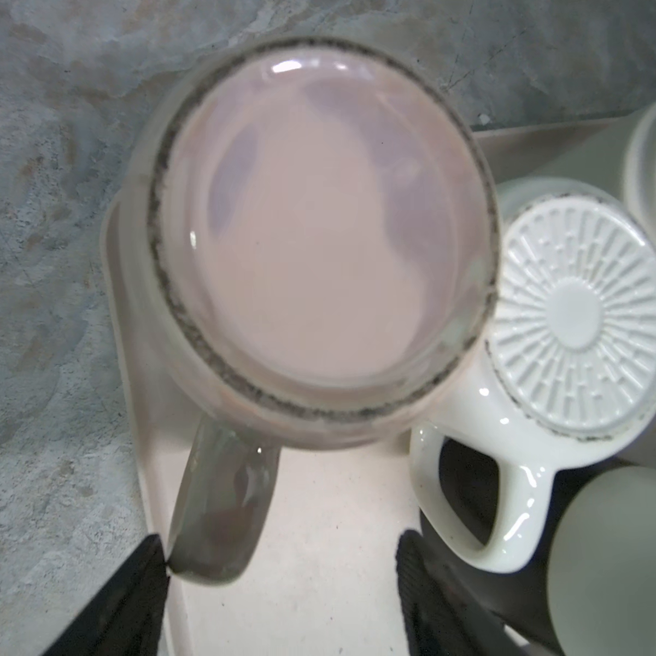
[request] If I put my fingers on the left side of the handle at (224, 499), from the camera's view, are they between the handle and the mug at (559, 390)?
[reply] no
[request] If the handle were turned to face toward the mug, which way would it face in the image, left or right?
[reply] right
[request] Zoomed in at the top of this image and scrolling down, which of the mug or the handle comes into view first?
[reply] the mug
